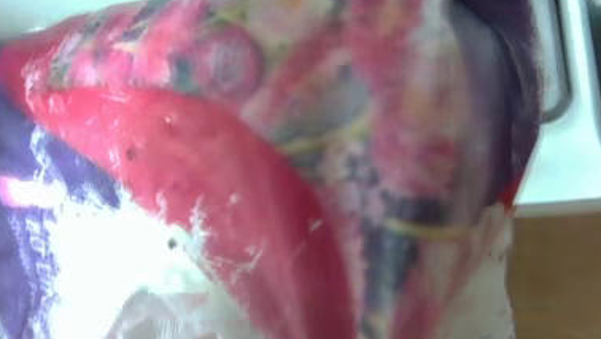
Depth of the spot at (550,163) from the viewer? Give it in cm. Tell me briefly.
The spot at (550,163) is at a depth of 28.1 cm.

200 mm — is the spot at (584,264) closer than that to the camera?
no

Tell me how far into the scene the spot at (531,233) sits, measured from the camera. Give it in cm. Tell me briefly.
Relative to the camera, the spot at (531,233) sits at a depth of 31.4 cm.

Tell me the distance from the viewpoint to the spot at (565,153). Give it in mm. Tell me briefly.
The spot at (565,153) has a depth from the camera of 271 mm.

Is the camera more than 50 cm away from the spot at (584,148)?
no

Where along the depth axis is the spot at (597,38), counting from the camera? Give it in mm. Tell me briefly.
Seen from the camera, the spot at (597,38) lies at a depth of 302 mm.

